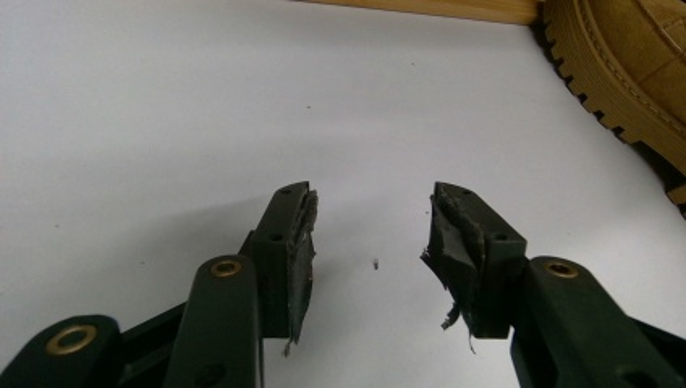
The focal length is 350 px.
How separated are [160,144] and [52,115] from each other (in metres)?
0.035

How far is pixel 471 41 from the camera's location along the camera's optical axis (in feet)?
0.853

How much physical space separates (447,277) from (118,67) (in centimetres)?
14.3

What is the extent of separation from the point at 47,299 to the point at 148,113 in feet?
0.232

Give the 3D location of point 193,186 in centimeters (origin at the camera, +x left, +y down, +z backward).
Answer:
(5.4, -0.2, -12.8)

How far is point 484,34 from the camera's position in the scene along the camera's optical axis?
0.273 m

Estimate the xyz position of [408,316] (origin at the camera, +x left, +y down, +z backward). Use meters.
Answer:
(-0.027, 0.049, -0.140)

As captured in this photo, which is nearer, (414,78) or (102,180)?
(102,180)

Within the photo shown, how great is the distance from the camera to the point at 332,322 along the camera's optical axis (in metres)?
0.127

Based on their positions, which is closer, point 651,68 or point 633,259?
point 633,259

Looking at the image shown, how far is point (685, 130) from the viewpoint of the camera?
0.826 ft

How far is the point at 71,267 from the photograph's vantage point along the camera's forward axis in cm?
10.3

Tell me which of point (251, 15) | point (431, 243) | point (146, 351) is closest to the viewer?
point (146, 351)

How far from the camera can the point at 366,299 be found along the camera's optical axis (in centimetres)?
13.6

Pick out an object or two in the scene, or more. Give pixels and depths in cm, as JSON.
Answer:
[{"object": "boot sole", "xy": [597, 78], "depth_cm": 27.9}]

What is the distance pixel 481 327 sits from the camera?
7.9 cm

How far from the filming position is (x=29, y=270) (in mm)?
99

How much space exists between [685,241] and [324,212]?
0.284 meters
